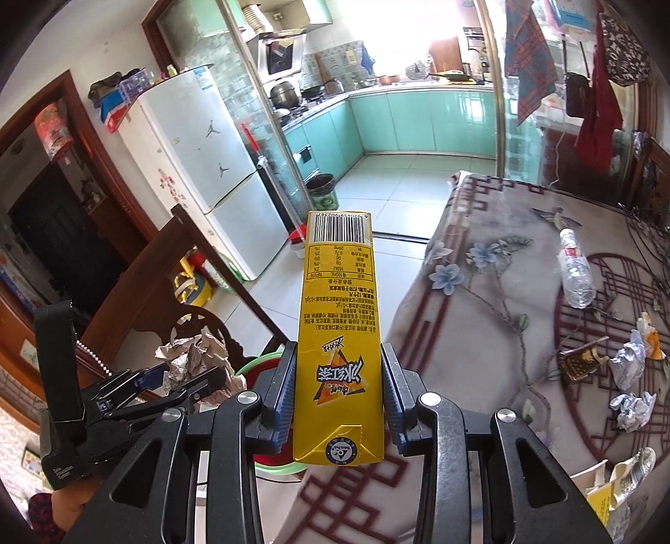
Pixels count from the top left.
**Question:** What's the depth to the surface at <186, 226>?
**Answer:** 0.51 metres

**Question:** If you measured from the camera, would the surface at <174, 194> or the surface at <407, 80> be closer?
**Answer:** the surface at <174, 194>

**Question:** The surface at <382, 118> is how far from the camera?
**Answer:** 2.25 metres

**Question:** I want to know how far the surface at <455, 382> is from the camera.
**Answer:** 0.29 metres

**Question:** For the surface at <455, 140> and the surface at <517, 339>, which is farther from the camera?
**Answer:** the surface at <455, 140>

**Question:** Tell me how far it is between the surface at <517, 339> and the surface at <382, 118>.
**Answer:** 2.65 metres

